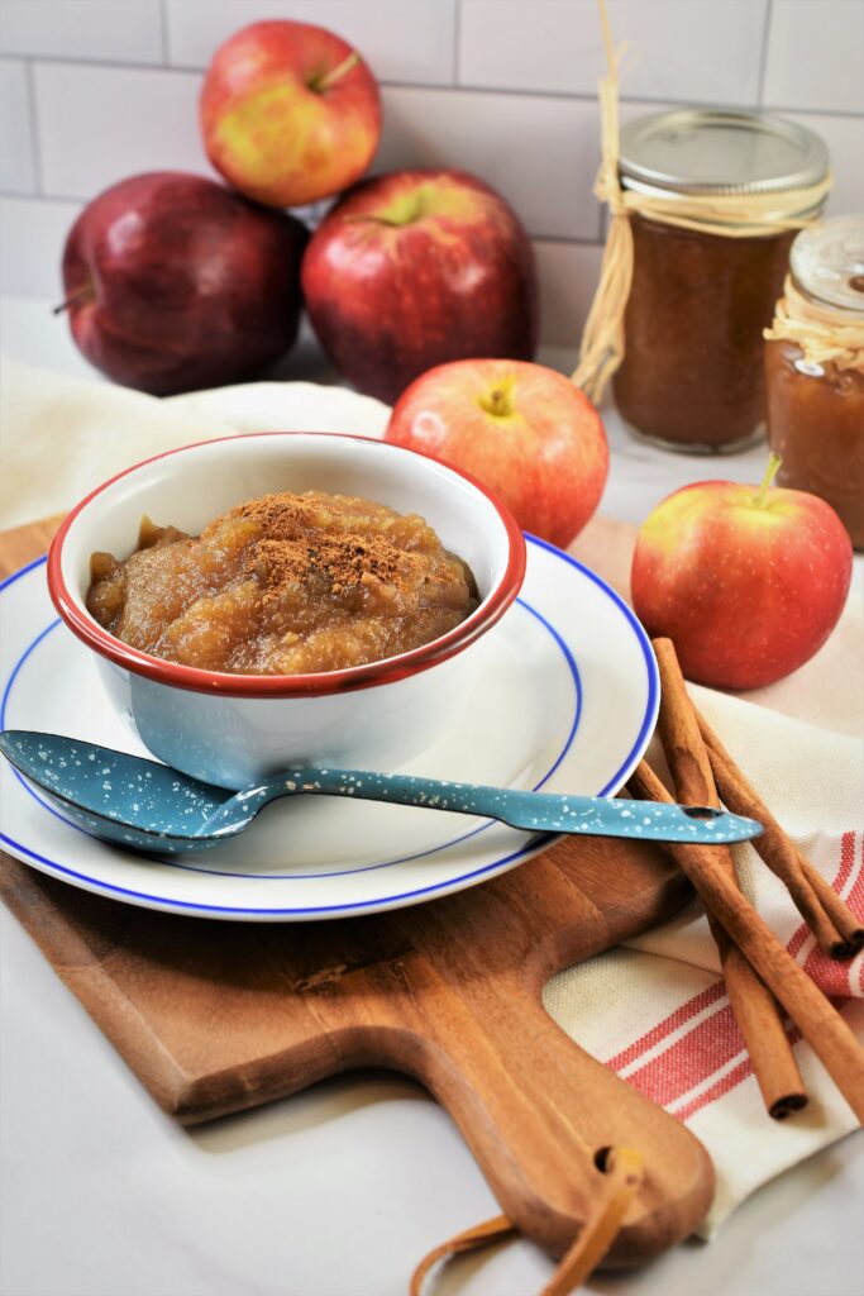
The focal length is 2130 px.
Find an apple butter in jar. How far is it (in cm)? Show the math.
Position in the image: (707, 267)
Edge pixels: (679, 448), (734, 112)
Span in pixels = sqrt((734 - 679)^2 + (448 - 112)^2) = 340 px
Actual span: about 12.6 cm
Distance from the camera = focal length * actual span / span in pixels = 2130 * 12.6 / 340 = 78.9 cm
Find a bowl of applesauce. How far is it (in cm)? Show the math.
Position in the image: (285, 599)
Edge pixels: (56, 606), (519, 587)
Span in pixels = sqrt((519 - 56)^2 + (606 - 587)^2) = 463 px
Actual span: about 12.6 cm
Distance from the camera = focal length * actual span / span in pixels = 2130 * 12.6 / 463 = 58.0 cm
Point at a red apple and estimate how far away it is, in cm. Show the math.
Position in the image: (180, 282)
Edge pixels: (63, 275), (300, 290)
Span in pixels = sqrt((300 - 63)^2 + (290 - 275)^2) = 237 px
Actual span: about 9.4 cm
Distance from the camera = focal length * actual span / span in pixels = 2130 * 9.4 / 237 = 84.5 cm
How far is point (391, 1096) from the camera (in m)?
0.525
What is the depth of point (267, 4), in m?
0.856
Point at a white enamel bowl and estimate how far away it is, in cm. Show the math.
Position in the image: (289, 704)
Edge pixels: (63, 618), (515, 595)
Span in pixels = sqrt((515 - 63)^2 + (618 - 595)^2) = 453 px
Actual span: about 12.0 cm
Distance from the camera = focal length * actual span / span in pixels = 2130 * 12.0 / 453 = 56.4 cm
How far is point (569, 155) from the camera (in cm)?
86.2
